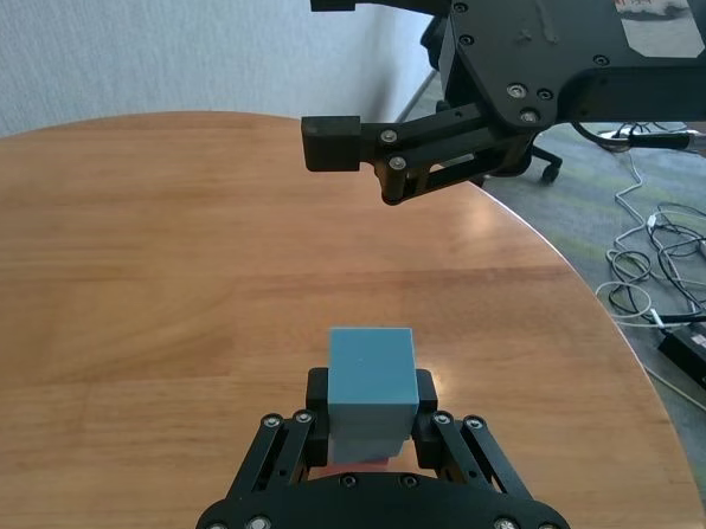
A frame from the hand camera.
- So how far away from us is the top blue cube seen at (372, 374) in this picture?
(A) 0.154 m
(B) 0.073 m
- A
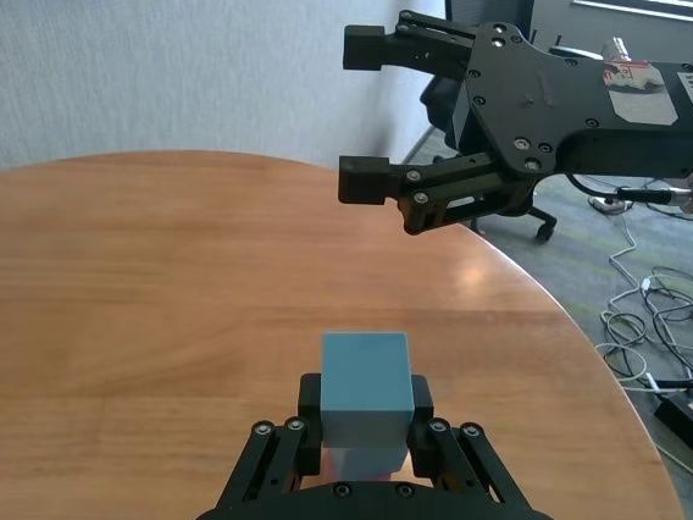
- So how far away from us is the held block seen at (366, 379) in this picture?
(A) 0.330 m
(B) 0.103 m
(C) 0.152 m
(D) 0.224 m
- C
